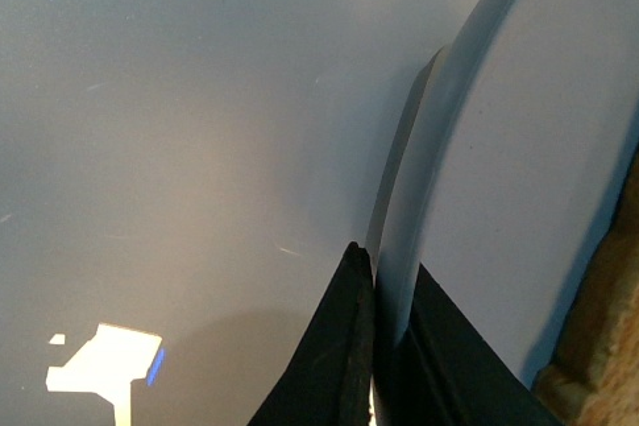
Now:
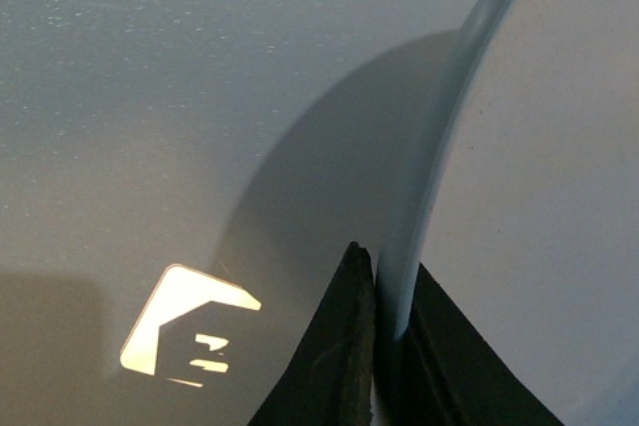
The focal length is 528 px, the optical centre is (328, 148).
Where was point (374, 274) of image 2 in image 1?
on the gripper
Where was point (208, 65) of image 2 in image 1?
out of view
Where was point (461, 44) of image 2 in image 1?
moved
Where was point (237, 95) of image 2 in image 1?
out of view
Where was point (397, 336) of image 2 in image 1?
on the gripper
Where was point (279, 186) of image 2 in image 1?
out of view
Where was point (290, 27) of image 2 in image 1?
out of view
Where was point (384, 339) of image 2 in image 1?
on the gripper
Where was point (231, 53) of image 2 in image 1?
out of view
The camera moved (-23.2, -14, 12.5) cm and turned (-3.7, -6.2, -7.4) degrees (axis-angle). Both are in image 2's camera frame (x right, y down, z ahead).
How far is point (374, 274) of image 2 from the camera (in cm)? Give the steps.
In image 1: it moves with the camera, so can't triangulate
Estimated depth ~ 8.8 cm
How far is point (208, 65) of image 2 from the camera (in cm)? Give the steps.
In image 1: out of view, so can't triangulate
Estimated depth ~ 14.3 cm
